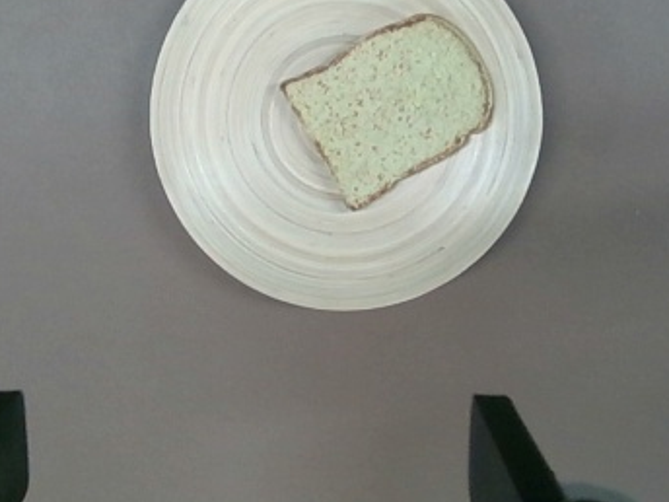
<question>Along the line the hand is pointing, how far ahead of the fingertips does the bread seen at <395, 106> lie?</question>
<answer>0.428 meters.</answer>
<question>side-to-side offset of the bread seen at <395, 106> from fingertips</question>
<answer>Right by 0.087 meters.</answer>
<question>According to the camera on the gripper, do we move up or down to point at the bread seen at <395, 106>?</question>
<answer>Up.</answer>
